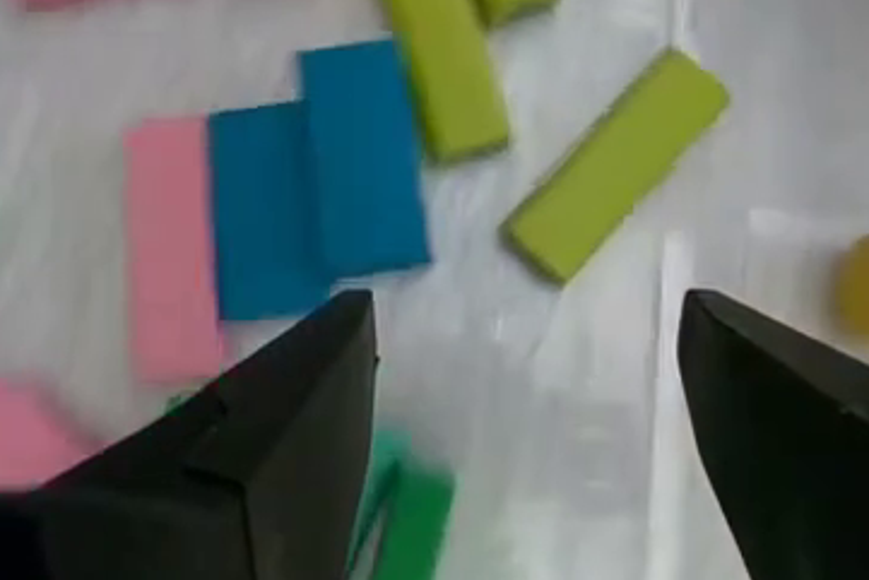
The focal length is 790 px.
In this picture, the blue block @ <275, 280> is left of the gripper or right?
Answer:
left
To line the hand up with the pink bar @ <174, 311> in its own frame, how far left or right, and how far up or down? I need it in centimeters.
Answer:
left: 8.7 cm, then down: 5.0 cm
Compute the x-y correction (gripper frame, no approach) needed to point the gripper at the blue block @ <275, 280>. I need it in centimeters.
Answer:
left: 5.9 cm, then down: 4.3 cm
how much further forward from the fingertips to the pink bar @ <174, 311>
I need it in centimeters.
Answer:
9.6 cm
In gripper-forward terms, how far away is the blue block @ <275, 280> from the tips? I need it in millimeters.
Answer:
100 mm
